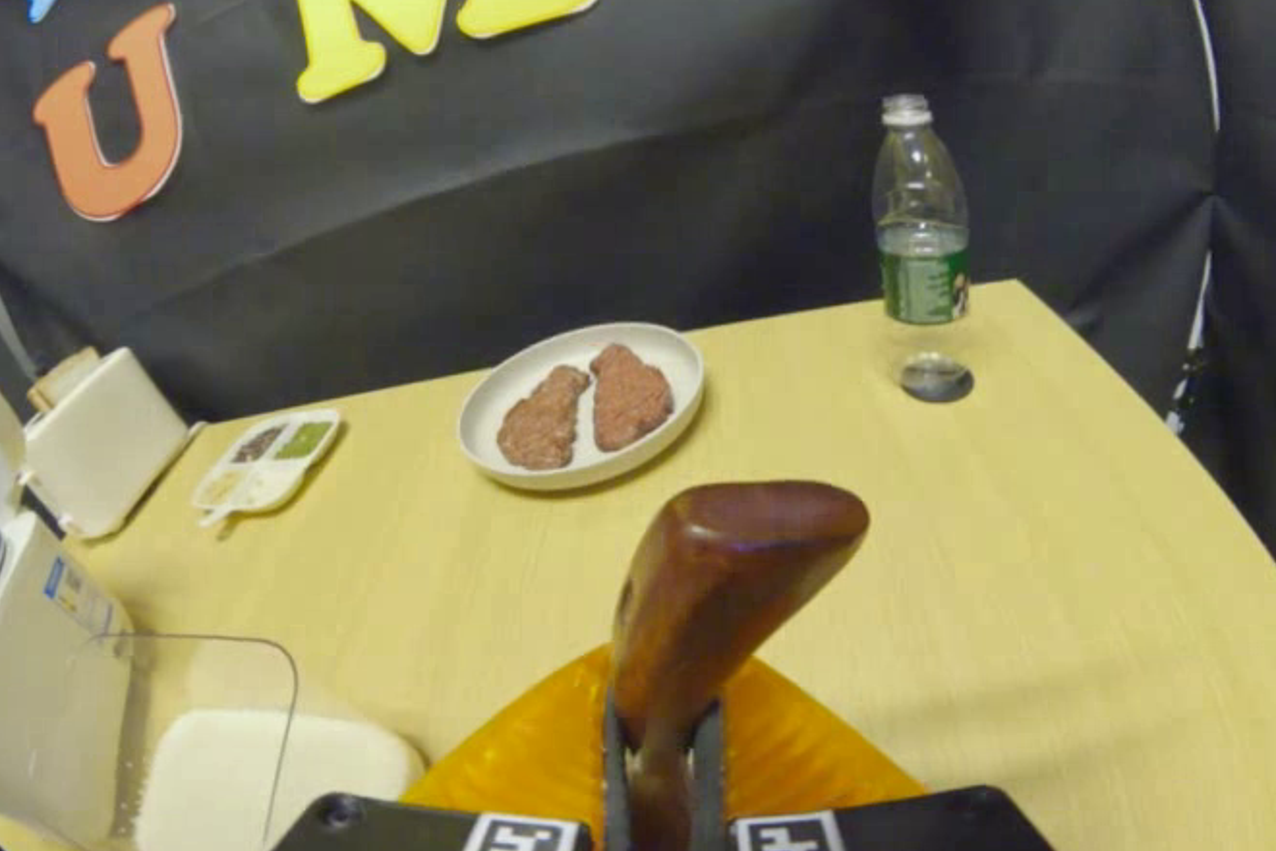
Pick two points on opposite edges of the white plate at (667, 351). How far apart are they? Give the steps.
Actual size ~ 20.2 cm
Opposite edges: (458, 438), (702, 377)
Size in the image = sqrt((702 - 458)**2 + (438 - 377)**2) = 252 px
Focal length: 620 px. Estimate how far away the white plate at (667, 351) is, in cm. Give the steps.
Distance = focal length * actual size / size in the image = 620 * 20.2 / 252 = 49.7 cm
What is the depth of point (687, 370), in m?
0.477
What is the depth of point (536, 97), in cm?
55.3
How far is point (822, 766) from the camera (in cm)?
8.7
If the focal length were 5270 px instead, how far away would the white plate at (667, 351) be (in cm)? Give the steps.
Distance = focal length * actual size / size in the image = 5270 * 20.2 / 252 = 422.4 cm
